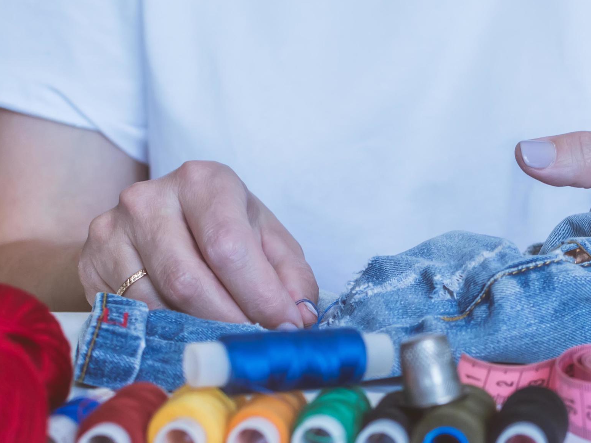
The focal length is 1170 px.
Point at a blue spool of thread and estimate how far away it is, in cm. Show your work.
Pixel: (288, 359)
Endpoints: (185, 366), (394, 354)
Apparent size = √((394 - 185)² + (366 - 354)²) = 209 px
Actual size ≈ 6.6 cm
Depth = focal length · actual size / apparent size = 1170 · 6.6 / 209 = 36.9 cm
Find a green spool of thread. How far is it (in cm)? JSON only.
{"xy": [453, 437], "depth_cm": 35.6}
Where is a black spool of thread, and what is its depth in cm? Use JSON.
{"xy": [527, 434], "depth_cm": 34.8}
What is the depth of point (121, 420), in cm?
35.3
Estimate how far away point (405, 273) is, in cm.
50.1
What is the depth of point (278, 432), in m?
0.356
